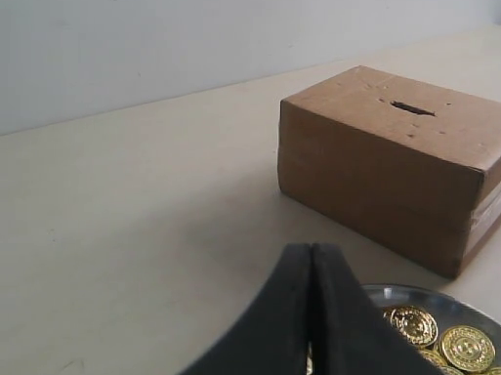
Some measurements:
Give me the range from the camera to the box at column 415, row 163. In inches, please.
From the viewpoint of this photo, the box at column 415, row 163 is 14.6 in away.
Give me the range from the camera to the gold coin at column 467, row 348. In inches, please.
From the viewpoint of this photo, the gold coin at column 467, row 348 is 13.0 in away.
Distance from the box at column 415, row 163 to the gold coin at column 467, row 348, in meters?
The actual distance between the gold coin at column 467, row 348 and the box at column 415, row 163 is close to 0.134 m.
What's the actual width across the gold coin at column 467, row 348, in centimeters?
The estimated width of the gold coin at column 467, row 348 is 3.6 cm.
